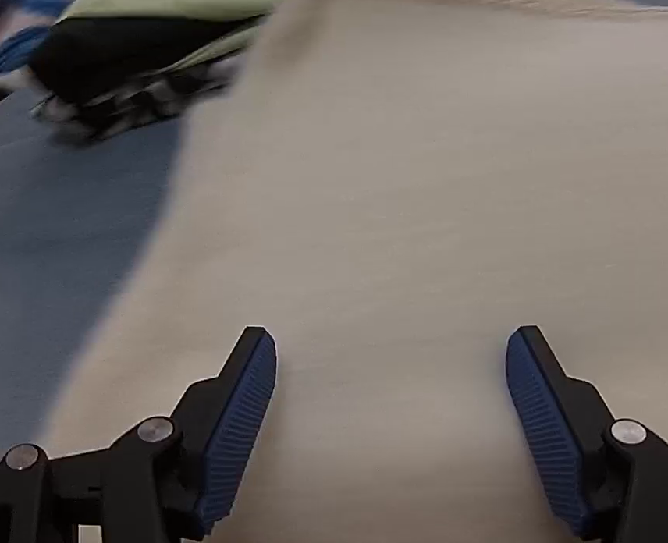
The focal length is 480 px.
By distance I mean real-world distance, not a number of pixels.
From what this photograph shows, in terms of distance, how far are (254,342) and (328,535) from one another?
4.9cm

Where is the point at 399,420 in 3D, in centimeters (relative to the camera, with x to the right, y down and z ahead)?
(1.5, 3.7, 11.2)

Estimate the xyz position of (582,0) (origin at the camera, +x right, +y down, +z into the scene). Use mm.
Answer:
(133, -146, 204)

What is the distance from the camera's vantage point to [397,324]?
0.129 m

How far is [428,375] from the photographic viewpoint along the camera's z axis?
11.8 centimetres

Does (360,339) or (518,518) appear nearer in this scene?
(518,518)

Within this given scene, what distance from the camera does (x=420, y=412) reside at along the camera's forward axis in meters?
0.112

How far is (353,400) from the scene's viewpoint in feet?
0.390

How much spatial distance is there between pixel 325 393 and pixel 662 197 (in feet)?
0.399

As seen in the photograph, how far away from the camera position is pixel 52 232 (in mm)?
228

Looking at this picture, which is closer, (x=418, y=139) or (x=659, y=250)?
(x=659, y=250)

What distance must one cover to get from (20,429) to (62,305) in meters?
0.060

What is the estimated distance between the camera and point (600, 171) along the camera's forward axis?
141 millimetres

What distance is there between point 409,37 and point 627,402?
0.180 m

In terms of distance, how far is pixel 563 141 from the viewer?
0.499ft

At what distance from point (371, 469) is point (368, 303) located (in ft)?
0.156

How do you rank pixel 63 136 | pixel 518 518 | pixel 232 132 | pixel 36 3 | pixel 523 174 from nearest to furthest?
1. pixel 518 518
2. pixel 523 174
3. pixel 232 132
4. pixel 63 136
5. pixel 36 3

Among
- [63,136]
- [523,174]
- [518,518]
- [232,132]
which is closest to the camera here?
[518,518]

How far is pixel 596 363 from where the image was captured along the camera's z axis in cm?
10.7

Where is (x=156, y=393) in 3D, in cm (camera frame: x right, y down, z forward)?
(-5.2, 3.6, 13.0)

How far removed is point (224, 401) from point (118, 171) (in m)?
0.206

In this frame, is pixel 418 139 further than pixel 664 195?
Yes

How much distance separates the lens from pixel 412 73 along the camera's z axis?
7.44 inches
